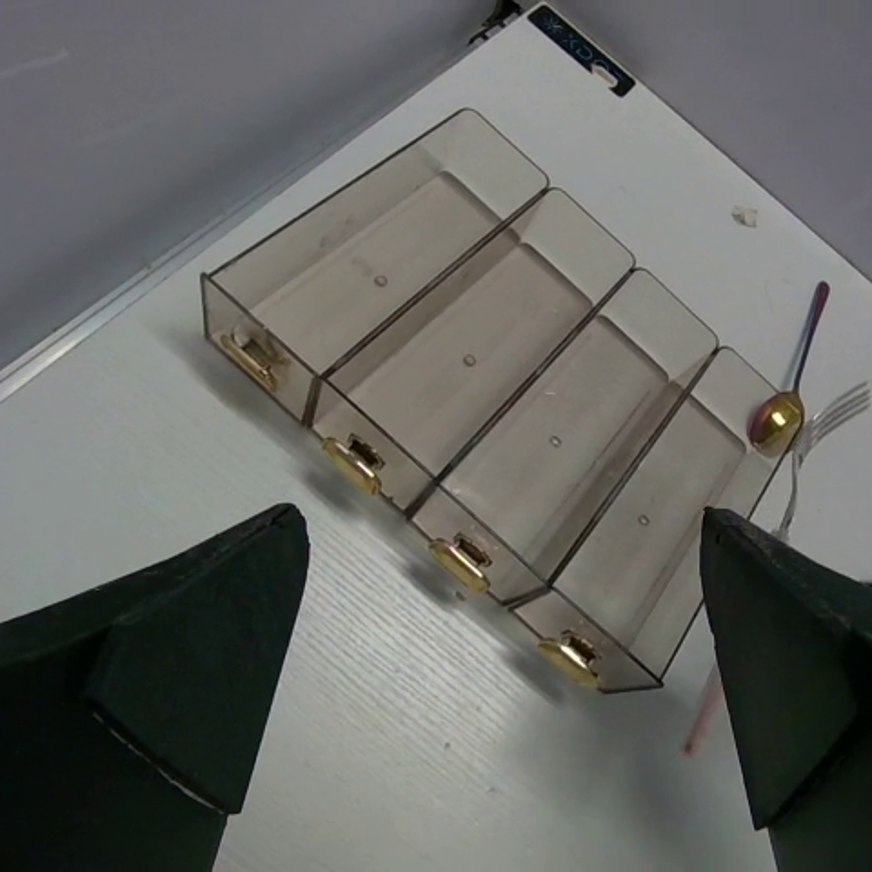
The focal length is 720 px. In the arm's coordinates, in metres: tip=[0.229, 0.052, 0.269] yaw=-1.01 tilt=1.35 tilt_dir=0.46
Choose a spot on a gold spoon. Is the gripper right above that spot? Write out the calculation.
Gold spoon: at (780, 418)
Going straight down, the gripper lands at: (312, 674)
Gap right in the image ≈ 0.315 m
Gap up in the image ≈ 0.200 m
Image right, in the arm's axes = (cos(yaw), sin(yaw)) = (cos(-1.01), sin(-1.01)) = (0.532, -0.847)
Image up, in the arm's axes = (-sin(yaw), cos(yaw)) = (0.847, 0.532)
Move = gap right * image right + gap up * image up = 0.315 * (0.532, -0.847) + 0.200 * (0.847, 0.532) = (0.337, -0.160) m
New position = tip + move = (0.229, 0.052) + (0.337, -0.160) = (0.566, -0.108) m
Length of the move = sqrt(0.337^2 + (-0.160)^2) = 0.373 m
Lined up (within 0.02 m)? 0.373 >= 0.02, so no
